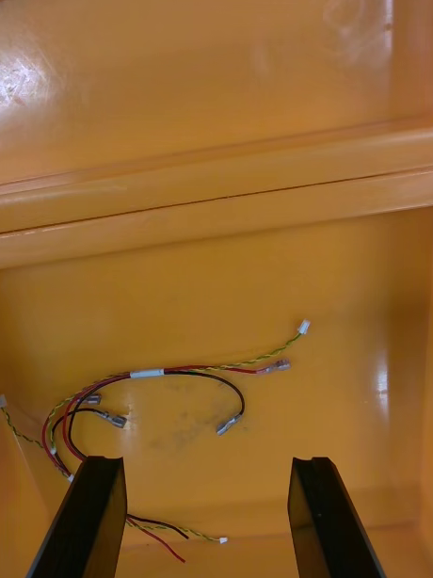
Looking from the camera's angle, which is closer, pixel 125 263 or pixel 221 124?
pixel 221 124

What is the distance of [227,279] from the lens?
0.747ft

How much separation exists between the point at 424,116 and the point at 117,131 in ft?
0.539

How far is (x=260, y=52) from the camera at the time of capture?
0.185 m

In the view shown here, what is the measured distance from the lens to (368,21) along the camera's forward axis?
181 millimetres

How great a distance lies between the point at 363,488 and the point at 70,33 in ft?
1.163

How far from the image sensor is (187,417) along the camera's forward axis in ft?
0.864

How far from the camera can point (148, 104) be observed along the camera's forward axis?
193 millimetres

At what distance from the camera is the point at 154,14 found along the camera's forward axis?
0.587 ft

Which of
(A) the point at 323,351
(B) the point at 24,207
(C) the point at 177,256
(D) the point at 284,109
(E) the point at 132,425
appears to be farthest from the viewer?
(E) the point at 132,425

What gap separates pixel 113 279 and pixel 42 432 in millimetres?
135

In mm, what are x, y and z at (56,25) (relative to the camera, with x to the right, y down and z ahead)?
(-80, -131, 180)

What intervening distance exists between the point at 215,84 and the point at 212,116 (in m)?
0.015

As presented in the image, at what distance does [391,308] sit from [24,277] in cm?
23.0

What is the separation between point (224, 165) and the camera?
144 mm

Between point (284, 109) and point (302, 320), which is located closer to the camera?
point (284, 109)

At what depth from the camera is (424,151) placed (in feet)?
0.465

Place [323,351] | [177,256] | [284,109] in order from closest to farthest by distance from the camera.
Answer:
1. [284,109]
2. [177,256]
3. [323,351]

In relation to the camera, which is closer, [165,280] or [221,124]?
[221,124]

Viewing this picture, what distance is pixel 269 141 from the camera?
0.646 ft

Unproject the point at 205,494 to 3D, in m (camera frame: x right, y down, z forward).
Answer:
(-0.009, 0.161, 0.290)

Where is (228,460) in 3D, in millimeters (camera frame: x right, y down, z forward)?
(9, 129, 277)

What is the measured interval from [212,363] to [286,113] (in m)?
0.157
